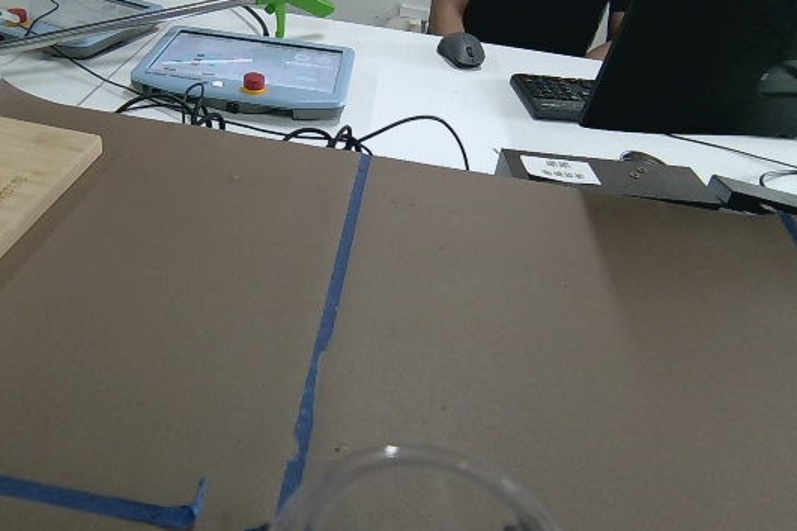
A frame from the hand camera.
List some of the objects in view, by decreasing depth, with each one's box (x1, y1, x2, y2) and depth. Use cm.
1. black computer mouse: [438, 32, 486, 69]; 119.7 cm
2. black keyboard: [510, 74, 594, 122]; 107.7 cm
3. black box: [495, 149, 722, 209]; 77.4 cm

